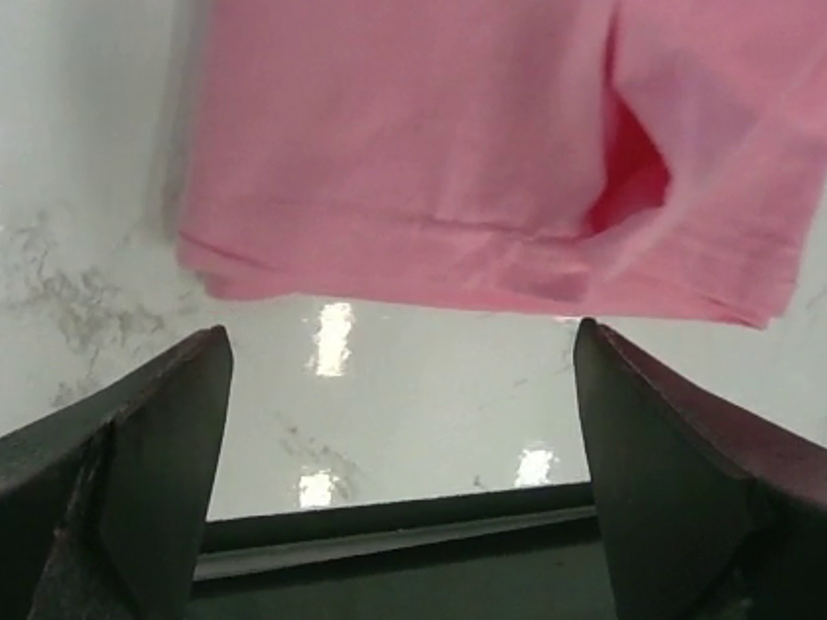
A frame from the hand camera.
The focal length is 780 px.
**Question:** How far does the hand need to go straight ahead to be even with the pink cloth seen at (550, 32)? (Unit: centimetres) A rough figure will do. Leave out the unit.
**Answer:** 12

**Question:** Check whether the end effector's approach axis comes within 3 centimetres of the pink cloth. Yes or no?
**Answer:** No

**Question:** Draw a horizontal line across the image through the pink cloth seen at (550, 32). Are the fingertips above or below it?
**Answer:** Below

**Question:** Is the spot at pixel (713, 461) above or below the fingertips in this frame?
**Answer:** Below

